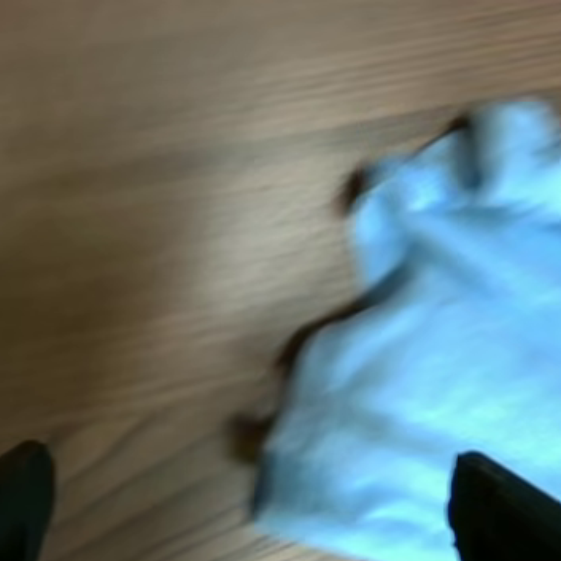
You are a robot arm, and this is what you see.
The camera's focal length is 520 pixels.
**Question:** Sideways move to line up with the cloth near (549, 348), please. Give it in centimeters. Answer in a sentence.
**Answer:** The side offset from the fingertips to the cloth near (549, 348) works out to 10 centimeters right.

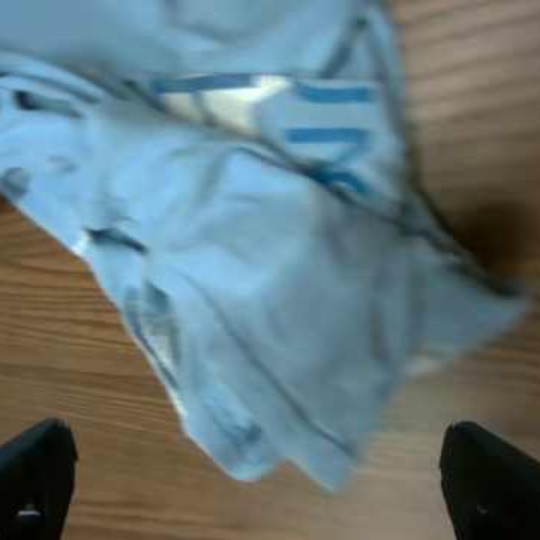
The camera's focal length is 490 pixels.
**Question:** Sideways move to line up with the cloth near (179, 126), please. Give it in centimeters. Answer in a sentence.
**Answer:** The side offset from the fingertips to the cloth near (179, 126) works out to 3 centimeters left.

